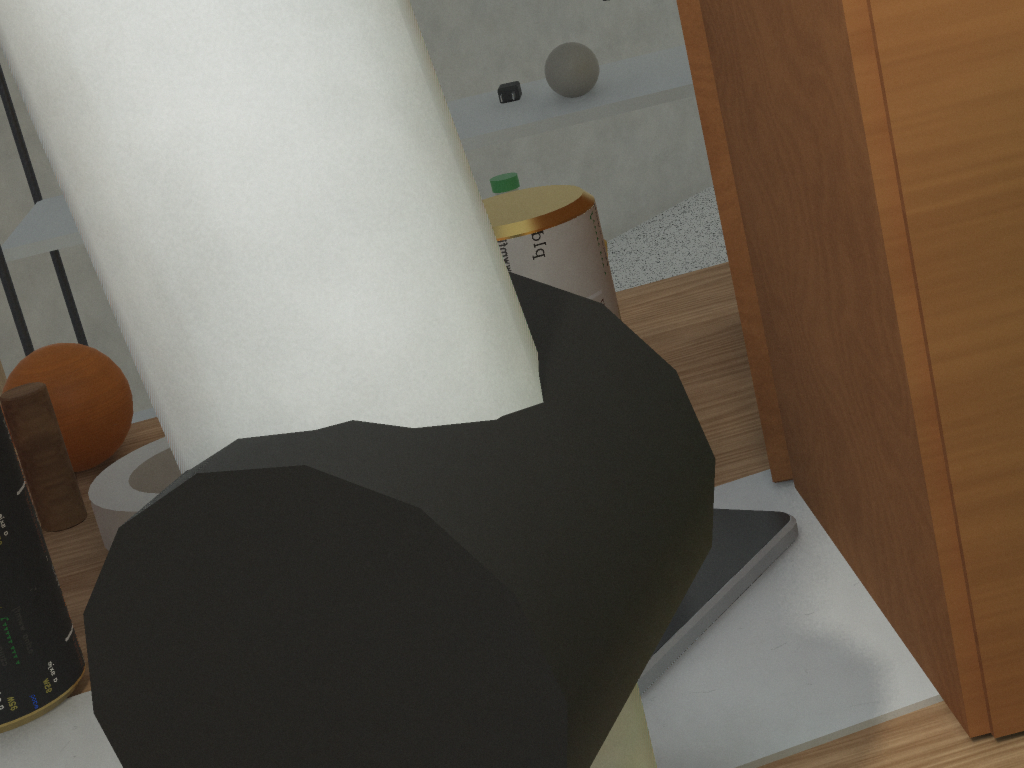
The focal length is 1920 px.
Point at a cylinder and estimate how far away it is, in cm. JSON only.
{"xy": [43, 456], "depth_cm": 89.7}
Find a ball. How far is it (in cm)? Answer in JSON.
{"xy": [81, 398], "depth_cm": 95.5}
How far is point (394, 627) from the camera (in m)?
0.365
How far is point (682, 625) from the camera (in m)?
0.641
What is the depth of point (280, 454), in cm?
36.7
